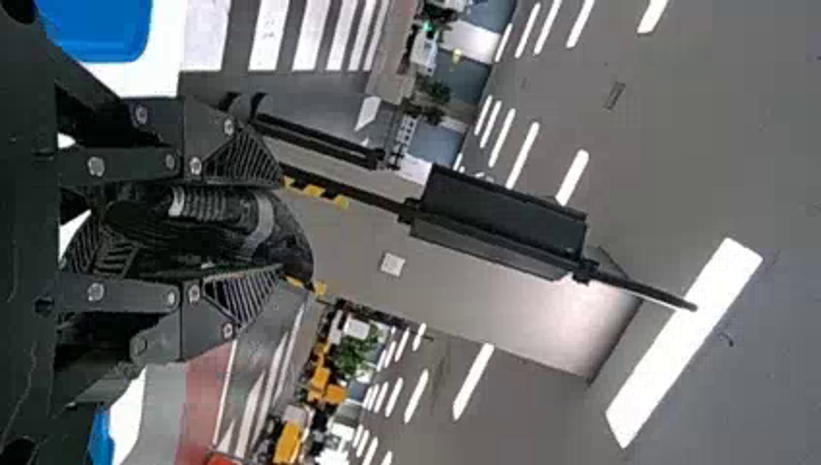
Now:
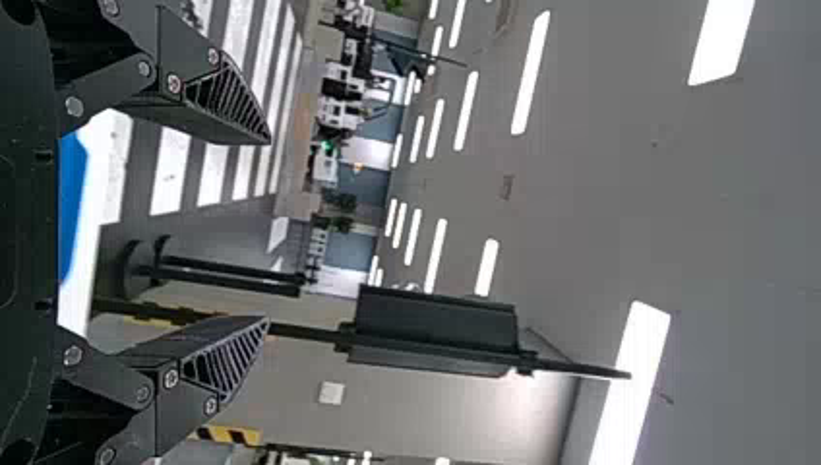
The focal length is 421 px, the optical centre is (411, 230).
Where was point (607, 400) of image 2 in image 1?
[664, 327]
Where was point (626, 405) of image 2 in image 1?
[682, 336]
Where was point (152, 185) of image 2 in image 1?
[252, 39]
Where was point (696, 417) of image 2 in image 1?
[756, 362]
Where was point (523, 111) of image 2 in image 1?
[659, 5]
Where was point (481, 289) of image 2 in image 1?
[559, 199]
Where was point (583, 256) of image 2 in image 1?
[682, 181]
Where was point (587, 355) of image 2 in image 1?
[658, 283]
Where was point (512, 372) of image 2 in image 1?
[567, 278]
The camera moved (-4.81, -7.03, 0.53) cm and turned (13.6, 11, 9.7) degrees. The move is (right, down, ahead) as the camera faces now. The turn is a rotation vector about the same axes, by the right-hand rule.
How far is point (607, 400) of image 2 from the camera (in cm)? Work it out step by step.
In image 1: (664, 327)
Lens distortion: small
With the camera's turn undone = (664, 327) rotated by (-13.6, -11, -9.7) degrees = (598, 387)
Shift in y = 387 − 400 = -13 px
Pixels from centre = 387 − 230 = 157 px
Depth = (focal length × move down − pixels from centre × move ahead) / shift = (421 × (-7.03) − 157 × 0.53) / (-13) = (-2959.63 − 83.21) / (-13) = -3042.84 / (-13) = 234.1 cm
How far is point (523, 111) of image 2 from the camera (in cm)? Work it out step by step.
In image 1: (659, 5)
Lens distortion: small
With the camera's turn undone = (659, 5) rotated by (-13.6, -11, -9.7) degrees = (517, 107)
Shift in x = 517 − 523 = -6 px, too small to triangulate
Depth by eye ≈ 421.3 cm
